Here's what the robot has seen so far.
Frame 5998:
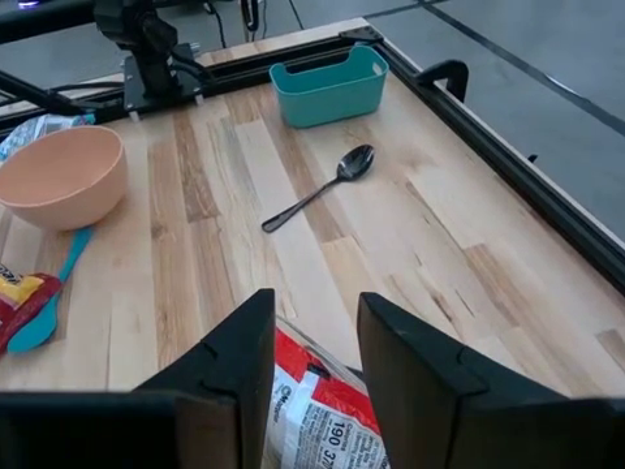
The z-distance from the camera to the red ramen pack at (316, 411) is 21 cm.
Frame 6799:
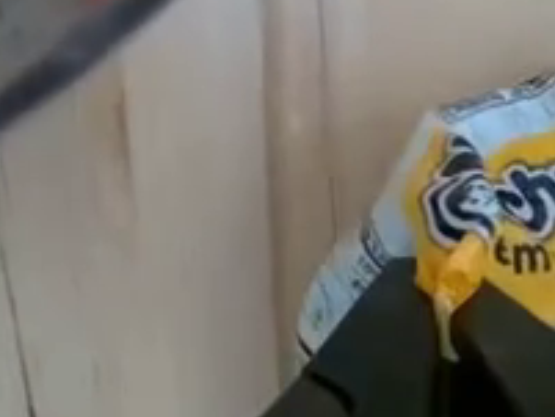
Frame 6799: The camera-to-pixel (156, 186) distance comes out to 16 cm.
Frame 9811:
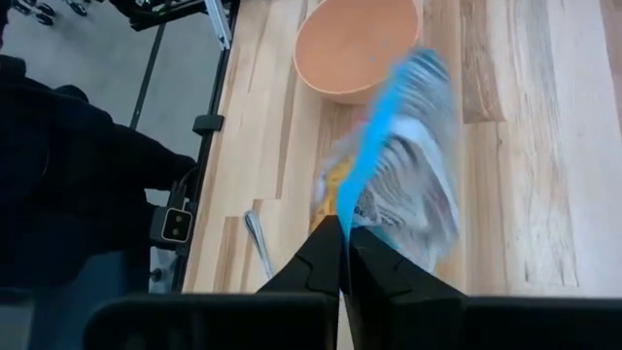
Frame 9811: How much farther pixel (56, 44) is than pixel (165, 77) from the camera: 85 cm.
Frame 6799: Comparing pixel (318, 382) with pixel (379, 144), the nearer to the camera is pixel (318, 382).
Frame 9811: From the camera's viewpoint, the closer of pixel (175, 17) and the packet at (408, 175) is the packet at (408, 175).
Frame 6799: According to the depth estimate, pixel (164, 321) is 17 cm from the camera.
